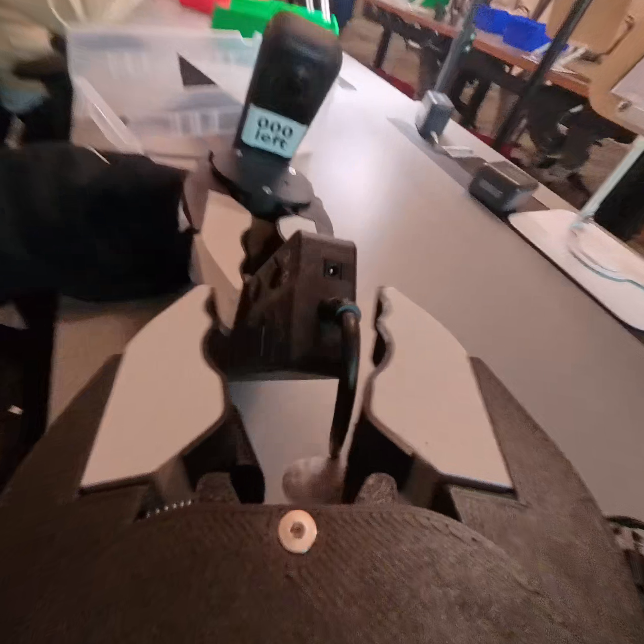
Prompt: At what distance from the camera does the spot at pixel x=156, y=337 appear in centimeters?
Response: 9.2 cm from the camera.

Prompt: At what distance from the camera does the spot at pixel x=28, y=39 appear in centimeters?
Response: 60.9 cm from the camera.

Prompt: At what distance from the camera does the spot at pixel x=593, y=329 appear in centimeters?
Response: 38.8 cm from the camera.

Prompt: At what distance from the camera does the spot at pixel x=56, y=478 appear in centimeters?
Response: 5.8 cm from the camera.

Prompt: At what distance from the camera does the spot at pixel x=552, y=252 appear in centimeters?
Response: 46.9 cm from the camera.

